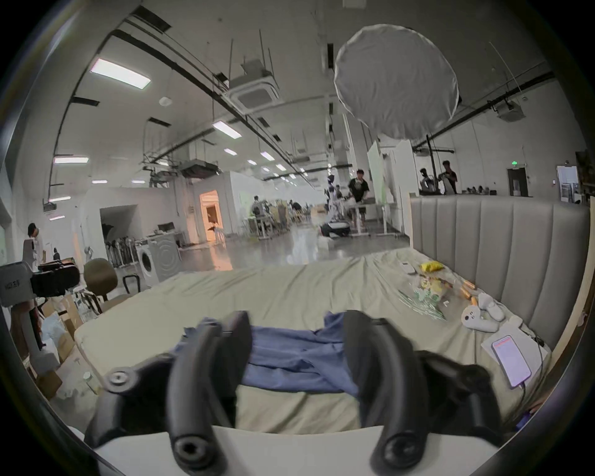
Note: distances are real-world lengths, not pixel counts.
Pixel x=378, y=287 and pixel x=201, y=145 sit about 7.2 m from each other.
By my estimate, pixel x=201, y=145 is 5.4 m from the camera.
The straight-line distance between pixel x=176, y=103 and pixel x=319, y=362 is 5.8 m.
The picture puts pixel x=377, y=240 at a depth of 3.2 m.
A string stretched from pixel x=185, y=228 to pixel x=377, y=240 would measure 6.6 m.
In terms of distance to the camera, between pixel x=185, y=228 and pixel x=176, y=103 the larger belongs to pixel x=185, y=228.
